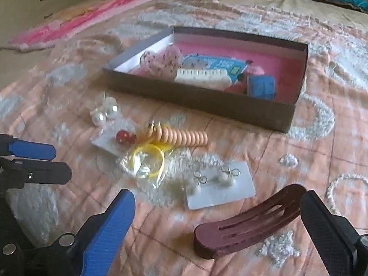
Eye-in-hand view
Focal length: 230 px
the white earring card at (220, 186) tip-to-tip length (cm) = 6.5
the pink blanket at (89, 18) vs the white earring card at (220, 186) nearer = white earring card
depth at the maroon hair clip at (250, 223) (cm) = 18.7
